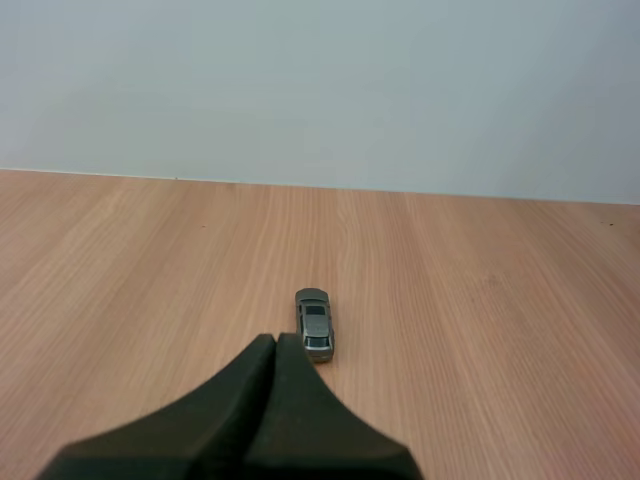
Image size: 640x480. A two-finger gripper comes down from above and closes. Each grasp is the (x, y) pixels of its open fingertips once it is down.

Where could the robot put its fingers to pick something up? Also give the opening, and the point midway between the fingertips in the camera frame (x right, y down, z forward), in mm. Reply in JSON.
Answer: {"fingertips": [[281, 326], [344, 324]], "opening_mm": 47, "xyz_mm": [-7, 61, 290]}

